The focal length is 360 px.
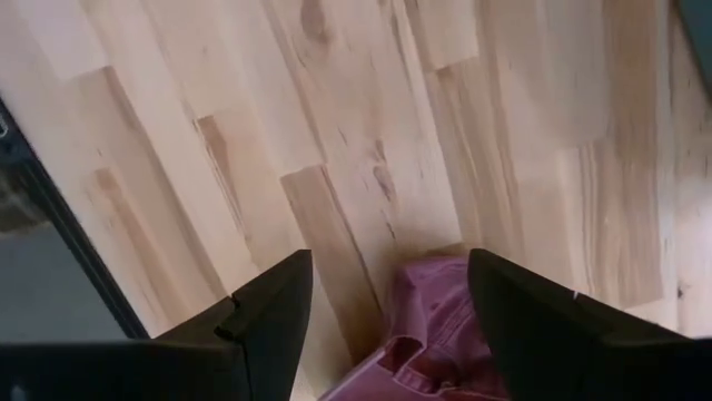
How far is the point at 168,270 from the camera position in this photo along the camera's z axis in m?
0.322

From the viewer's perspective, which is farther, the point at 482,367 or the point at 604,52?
the point at 482,367

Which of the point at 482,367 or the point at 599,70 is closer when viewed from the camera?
the point at 599,70

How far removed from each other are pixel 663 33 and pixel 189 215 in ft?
1.269

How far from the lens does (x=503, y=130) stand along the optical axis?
0.278 m

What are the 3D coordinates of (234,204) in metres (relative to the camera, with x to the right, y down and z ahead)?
(-0.107, 0.003, 0.300)

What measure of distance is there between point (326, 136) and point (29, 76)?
226 millimetres

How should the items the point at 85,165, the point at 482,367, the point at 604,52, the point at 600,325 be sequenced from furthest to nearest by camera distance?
the point at 482,367, the point at 85,165, the point at 604,52, the point at 600,325

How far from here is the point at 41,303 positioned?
0.334 metres

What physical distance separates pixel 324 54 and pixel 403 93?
0.211 feet

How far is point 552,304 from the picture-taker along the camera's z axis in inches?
2.79

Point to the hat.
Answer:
[428, 333]

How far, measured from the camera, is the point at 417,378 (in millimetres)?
330

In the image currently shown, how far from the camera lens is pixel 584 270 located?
0.318 metres

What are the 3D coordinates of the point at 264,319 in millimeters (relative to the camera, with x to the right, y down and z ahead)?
(-18, 22, 65)

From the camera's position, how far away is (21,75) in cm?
26.6

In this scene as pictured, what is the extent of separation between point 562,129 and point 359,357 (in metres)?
0.271

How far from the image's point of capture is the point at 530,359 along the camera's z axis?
7.9cm
